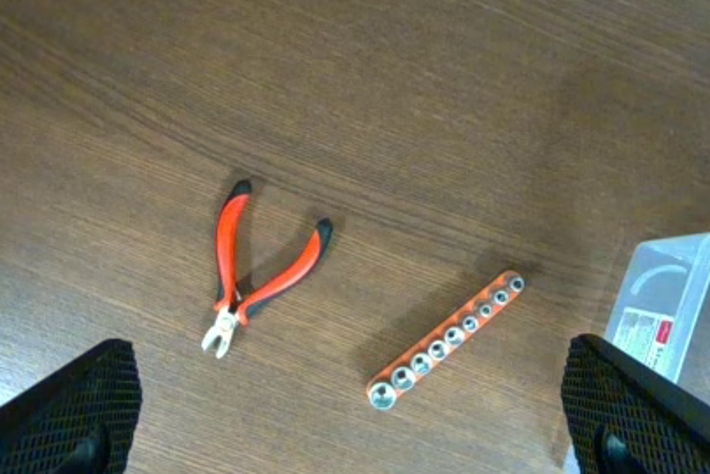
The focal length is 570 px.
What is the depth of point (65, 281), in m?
0.367
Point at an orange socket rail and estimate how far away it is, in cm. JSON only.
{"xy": [446, 339], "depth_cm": 36.1}
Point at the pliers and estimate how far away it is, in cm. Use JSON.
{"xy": [235, 311], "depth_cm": 35.9}
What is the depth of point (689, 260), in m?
0.293
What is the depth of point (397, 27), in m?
0.394
